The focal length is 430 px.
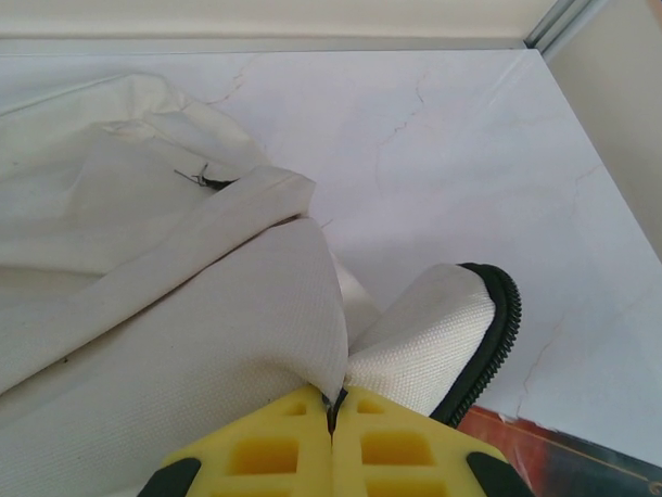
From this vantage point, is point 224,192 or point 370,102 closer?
point 224,192

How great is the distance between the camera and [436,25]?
1.911 ft

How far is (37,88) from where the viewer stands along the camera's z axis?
0.379 m

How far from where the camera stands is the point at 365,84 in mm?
501

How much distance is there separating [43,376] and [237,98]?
1.006 ft

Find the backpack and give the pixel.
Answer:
(143,318)

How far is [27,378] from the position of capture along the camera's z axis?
255 mm

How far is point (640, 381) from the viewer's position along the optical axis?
448mm

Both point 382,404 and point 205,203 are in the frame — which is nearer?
point 382,404

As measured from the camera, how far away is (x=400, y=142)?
48.2 cm

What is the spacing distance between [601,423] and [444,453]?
0.450 m

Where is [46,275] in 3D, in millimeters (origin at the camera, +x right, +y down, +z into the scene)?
(-203, 19, 300)

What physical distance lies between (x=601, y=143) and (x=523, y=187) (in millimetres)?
214

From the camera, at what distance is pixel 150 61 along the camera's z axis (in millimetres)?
427

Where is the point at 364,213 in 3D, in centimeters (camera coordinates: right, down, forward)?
(3.3, -3.5, 43.0)

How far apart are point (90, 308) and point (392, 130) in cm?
35.3

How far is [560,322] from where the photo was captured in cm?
44.7

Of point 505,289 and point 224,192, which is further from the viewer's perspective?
point 224,192

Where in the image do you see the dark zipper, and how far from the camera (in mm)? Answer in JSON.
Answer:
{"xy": [499, 329], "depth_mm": 109}
